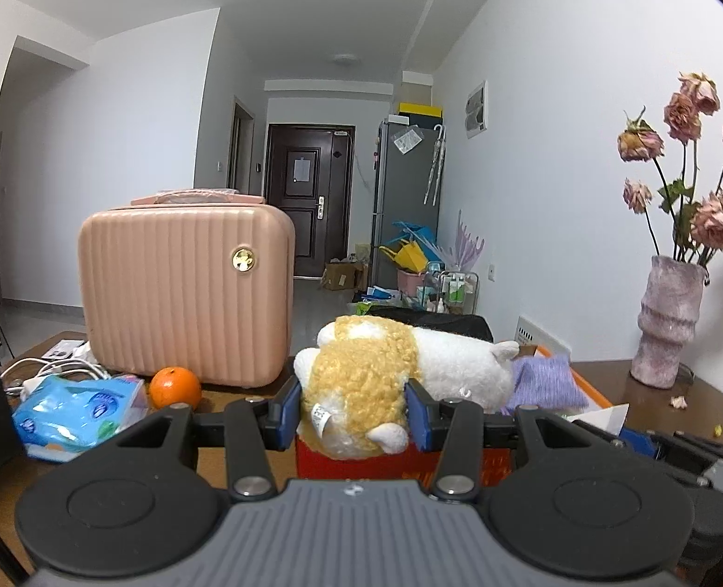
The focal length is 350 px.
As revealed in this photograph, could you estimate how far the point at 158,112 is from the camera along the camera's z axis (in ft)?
7.04

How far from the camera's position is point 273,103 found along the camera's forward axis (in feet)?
13.56

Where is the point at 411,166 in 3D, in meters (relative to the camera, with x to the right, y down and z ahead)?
(0.429, -1.097, 2.852)

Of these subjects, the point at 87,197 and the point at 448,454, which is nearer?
the point at 448,454

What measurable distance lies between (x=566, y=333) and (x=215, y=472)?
1232 mm

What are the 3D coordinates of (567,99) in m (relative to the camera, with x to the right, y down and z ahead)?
(0.819, -0.771, 1.041)

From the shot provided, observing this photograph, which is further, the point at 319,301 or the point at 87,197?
the point at 319,301

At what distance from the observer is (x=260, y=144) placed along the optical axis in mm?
4087

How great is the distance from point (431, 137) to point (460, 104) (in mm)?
489

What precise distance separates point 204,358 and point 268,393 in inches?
3.76

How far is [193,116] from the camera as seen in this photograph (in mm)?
2193

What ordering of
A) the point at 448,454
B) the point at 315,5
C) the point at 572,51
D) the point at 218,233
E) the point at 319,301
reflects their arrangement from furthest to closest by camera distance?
the point at 319,301, the point at 315,5, the point at 572,51, the point at 218,233, the point at 448,454

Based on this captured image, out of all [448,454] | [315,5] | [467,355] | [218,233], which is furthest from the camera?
[315,5]

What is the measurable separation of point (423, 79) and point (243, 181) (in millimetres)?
2322

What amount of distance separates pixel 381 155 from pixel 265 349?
273.7cm

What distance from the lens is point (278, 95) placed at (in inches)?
160.25

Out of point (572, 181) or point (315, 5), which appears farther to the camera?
point (315, 5)

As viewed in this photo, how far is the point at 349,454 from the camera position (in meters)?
0.13

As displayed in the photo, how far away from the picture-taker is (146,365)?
401 millimetres

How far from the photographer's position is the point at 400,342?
0.18 m

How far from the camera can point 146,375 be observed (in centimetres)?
42.4

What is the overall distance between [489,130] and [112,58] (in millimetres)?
3188

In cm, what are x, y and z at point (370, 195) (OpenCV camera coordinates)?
(11.9, -133.4, 461.2)
